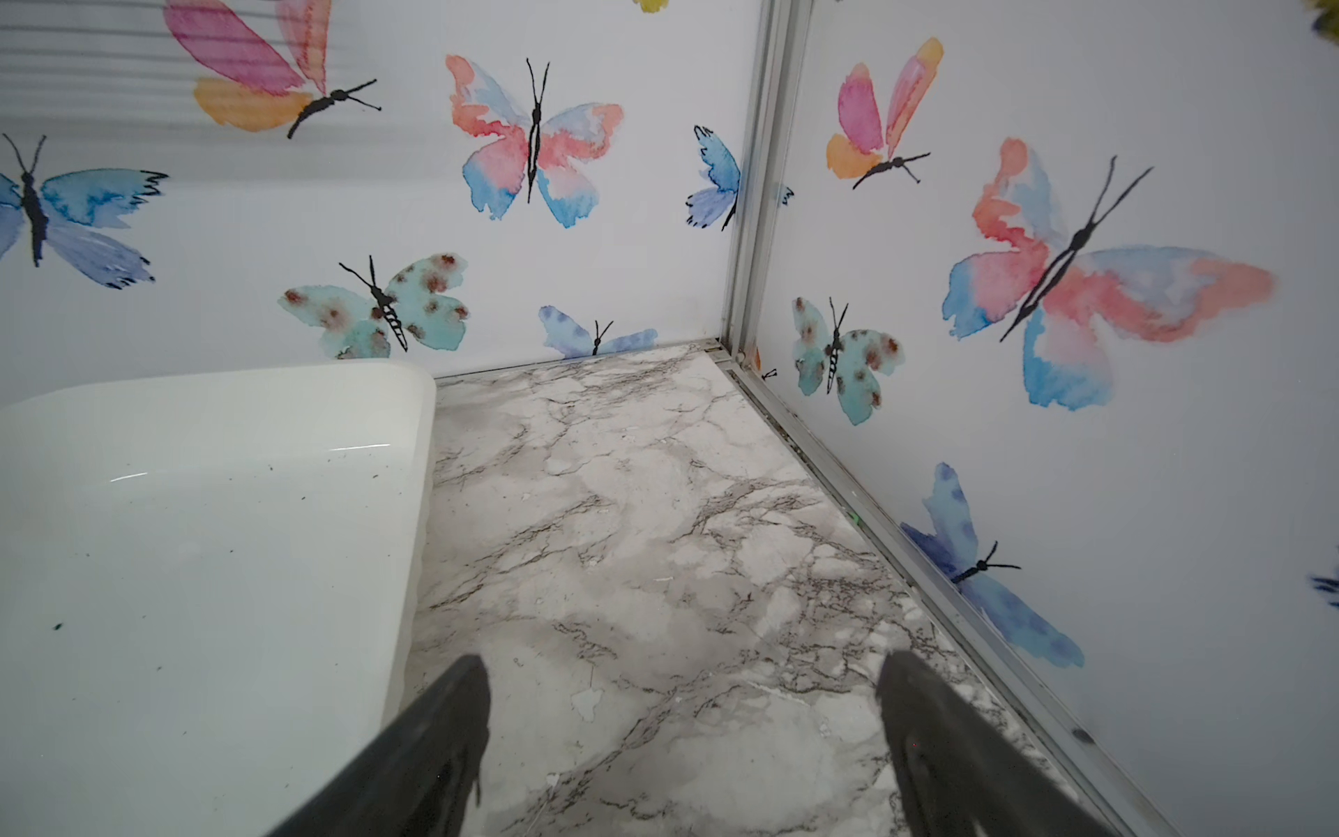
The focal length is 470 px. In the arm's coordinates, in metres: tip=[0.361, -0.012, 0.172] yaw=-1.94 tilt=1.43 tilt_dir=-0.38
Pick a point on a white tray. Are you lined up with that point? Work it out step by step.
White tray: at (217, 406)
Where the gripper would land, going straight down: below the image
Error right in the image ≈ -0.308 m
Error up in the image ≈ 0.216 m
Image right, in the arm's axes = (cos(yaw), sin(yaw)) = (cos(-1.94), sin(-1.94)) = (-0.361, -0.933)
Image up, in the arm's axes = (-sin(yaw), cos(yaw)) = (0.933, -0.361)
Move = error right × image right + error up × image up = -0.308 × (-0.361, -0.933) + 0.216 × (0.933, -0.361) = (0.313, 0.209) m
Target = tip + move = (0.361, -0.012) + (0.313, 0.209) = (0.674, 0.197) m
Length of the move = √(0.313² + 0.209²) = 0.376 m
Lined up (within 0.02 m)? 0.376 ≥ 0.02, so no
